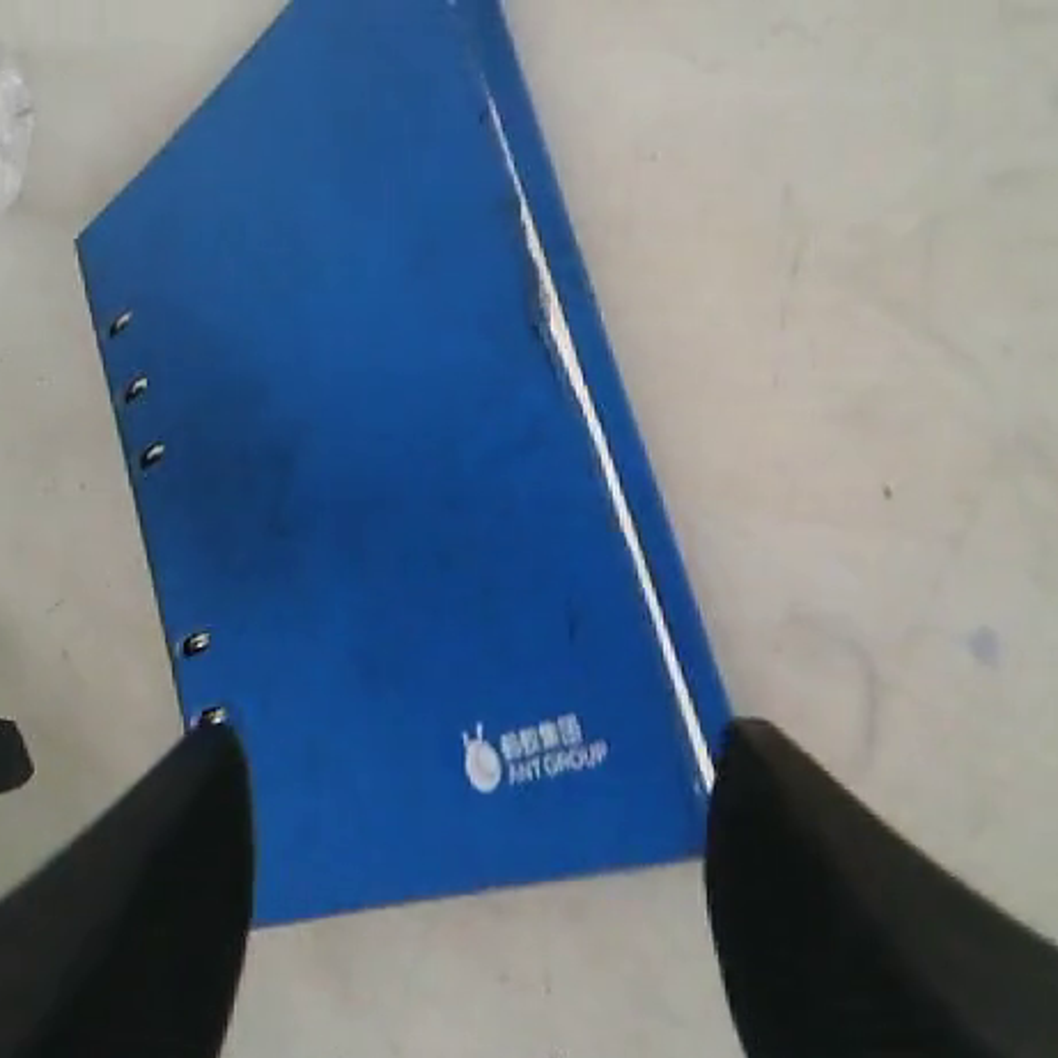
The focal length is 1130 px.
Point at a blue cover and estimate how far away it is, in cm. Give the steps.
Pixel: (343, 304)
Opposite edges: (244, 61), (515, 885)
Apparent size = √((515 - 244)² + (885 - 61)²) = 867 px
Actual size ≈ 18.8 cm
Distance from the camera = focal length × actual size / apparent size = 1130 × 18.8 / 867 = 24.5 cm
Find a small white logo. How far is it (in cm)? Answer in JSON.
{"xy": [485, 767], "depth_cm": 20.8}
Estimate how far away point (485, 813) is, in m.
0.208
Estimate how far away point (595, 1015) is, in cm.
21.7
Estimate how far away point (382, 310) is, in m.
0.229
